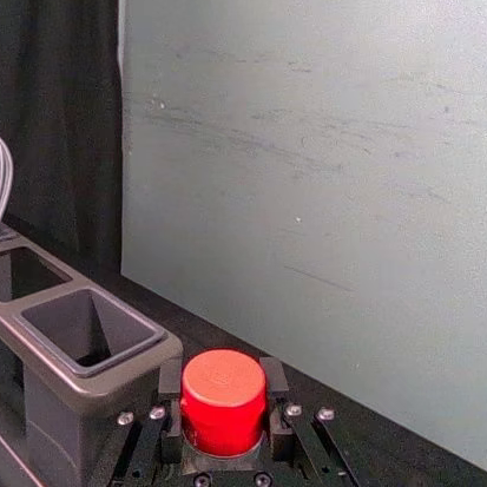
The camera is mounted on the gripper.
<question>I'm curious how wide the red cap is. Measure in metres. Answer in a sentence.</question>
<answer>Side to side, the width of the red cap is about 0.025 meters.</answer>
<question>What's the z-distance of the red cap from the camera? Measure in metres. Answer in a sentence.</question>
<answer>The red cap has a depth from the camera of 0.131 meters.</answer>
